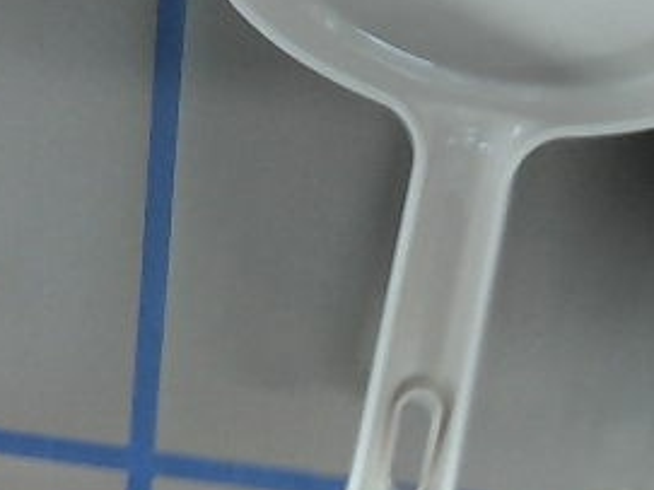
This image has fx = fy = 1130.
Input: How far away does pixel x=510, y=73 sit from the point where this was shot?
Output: About 380 millimetres
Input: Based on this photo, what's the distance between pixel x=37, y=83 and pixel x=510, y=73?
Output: About 166 millimetres
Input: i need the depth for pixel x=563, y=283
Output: About 393 millimetres
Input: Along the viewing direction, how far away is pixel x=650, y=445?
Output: About 396 millimetres
